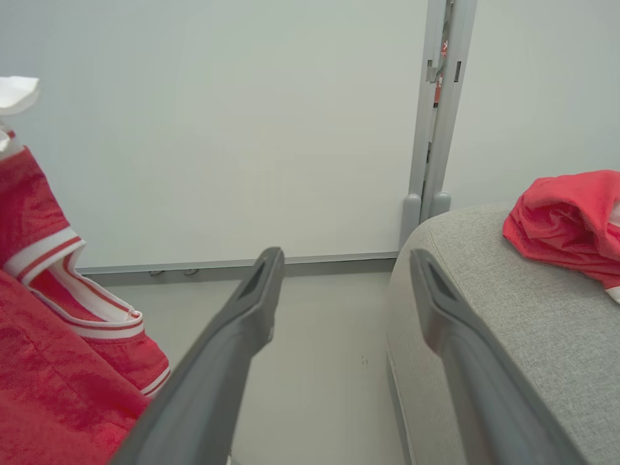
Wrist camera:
From where the camera stands, is the spot at pixel (x=407, y=371) or the spot at pixel (x=405, y=28) closer? -> spot at pixel (x=407, y=371)
how far away is the spot at pixel (x=529, y=291) from the camera in this shot
Report lengths in cm. Leave out the unit. -> 26.8
Using depth, how far is the spot at pixel (x=124, y=256) from the spot at pixel (x=407, y=371) (cm)? Leave out the unit. -> 73.3
Taking depth into account, what's the distance between the spot at pixel (x=170, y=239) and the spot at pixel (x=405, y=28) (cm)? Leave out the unit. -> 66.2
Which has the larger distance to the camera, the spot at pixel (x=352, y=63) or the spot at pixel (x=170, y=239)? -> spot at pixel (x=170, y=239)
How far is the spot at pixel (x=329, y=185) from where the picture was taken (cm)? Leave out the unit. -> 70.5
please estimate depth for the spot at pixel (x=124, y=256)
Report lengths in cm. Leave out the unit. -> 80.7
